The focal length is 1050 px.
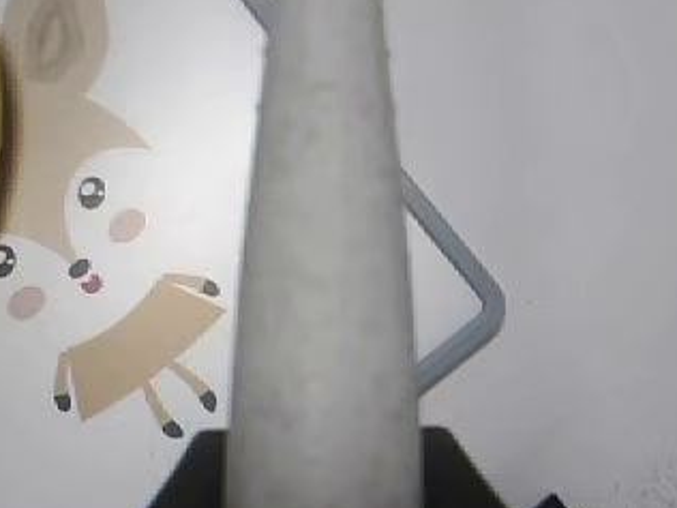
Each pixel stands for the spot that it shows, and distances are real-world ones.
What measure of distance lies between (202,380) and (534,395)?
0.113m

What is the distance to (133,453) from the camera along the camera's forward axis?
35.5 centimetres

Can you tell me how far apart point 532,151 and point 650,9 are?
0.063m

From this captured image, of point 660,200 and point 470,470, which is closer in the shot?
point 470,470

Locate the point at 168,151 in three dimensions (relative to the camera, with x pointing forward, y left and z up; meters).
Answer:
(0.364, 0.059, 0.035)

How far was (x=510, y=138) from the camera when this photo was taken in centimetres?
36.4

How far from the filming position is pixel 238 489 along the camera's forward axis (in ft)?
0.314

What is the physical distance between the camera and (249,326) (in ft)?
0.335

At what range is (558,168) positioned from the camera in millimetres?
362

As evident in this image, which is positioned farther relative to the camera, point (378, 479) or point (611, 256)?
point (611, 256)

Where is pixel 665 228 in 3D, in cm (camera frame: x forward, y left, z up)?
(35.9, -11.1, 0.9)

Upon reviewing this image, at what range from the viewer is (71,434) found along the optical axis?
356mm

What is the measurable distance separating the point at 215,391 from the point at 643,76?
0.182 m

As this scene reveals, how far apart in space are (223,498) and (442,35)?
291 mm

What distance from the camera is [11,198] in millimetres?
365

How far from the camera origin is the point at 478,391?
357mm

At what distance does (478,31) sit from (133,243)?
14.0 cm

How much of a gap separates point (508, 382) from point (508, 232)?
0.168 feet

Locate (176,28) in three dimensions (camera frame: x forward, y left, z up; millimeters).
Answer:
(369, 56, 78)

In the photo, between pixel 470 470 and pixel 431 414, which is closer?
pixel 470 470

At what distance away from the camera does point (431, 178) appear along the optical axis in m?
0.363
